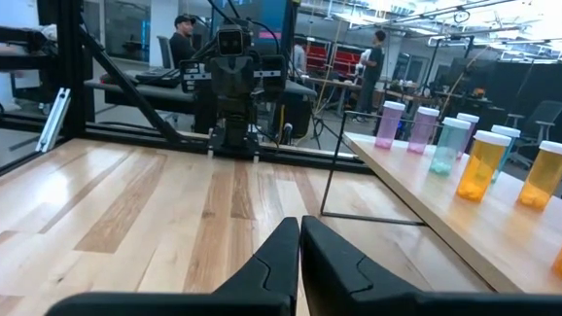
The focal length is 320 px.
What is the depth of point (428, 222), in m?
0.255
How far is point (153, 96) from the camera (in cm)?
106.2
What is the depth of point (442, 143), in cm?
35.1
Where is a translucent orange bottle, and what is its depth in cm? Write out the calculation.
Position in the image: (491, 144)
Endpoints: (472, 200), (494, 133)
Size in the image = √((494 - 472)² + (200 - 133)²) = 71 px
Real size ≈ 6.4 cm
Depth = focal length · real size / size in the image = 320 · 6.4 / 71 = 28.8 cm
